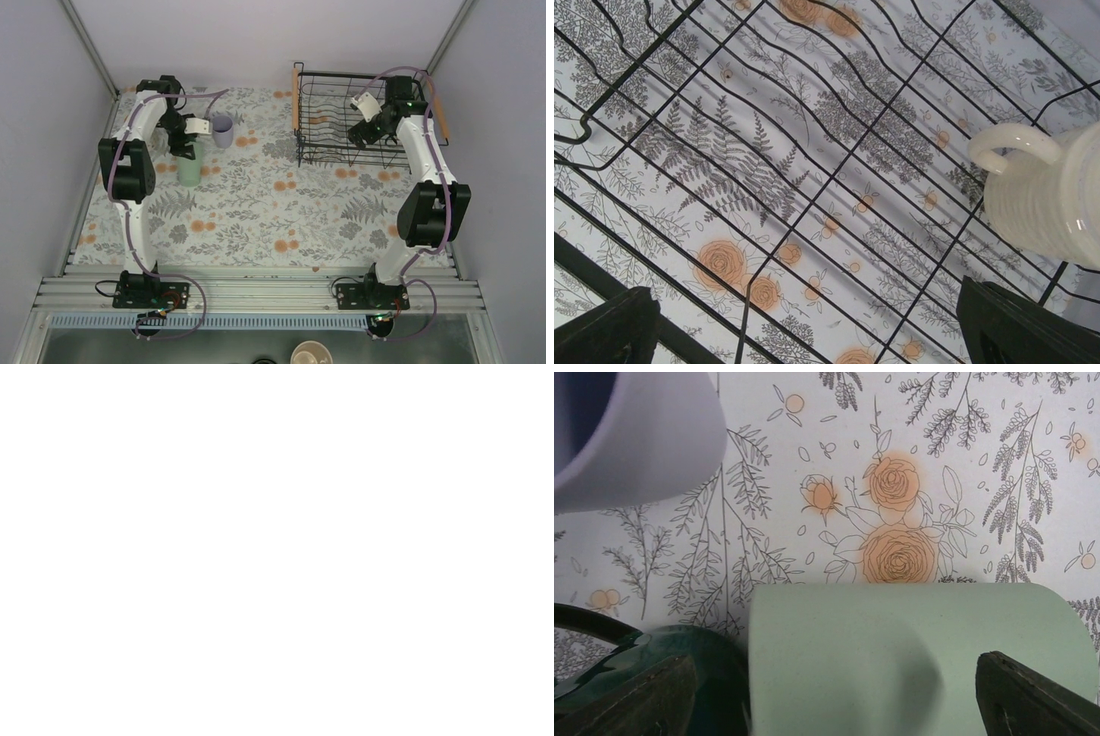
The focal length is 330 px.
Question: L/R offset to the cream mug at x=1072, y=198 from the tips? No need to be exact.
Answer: 16 centimetres to the right

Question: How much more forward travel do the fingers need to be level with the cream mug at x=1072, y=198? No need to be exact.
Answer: 11 centimetres

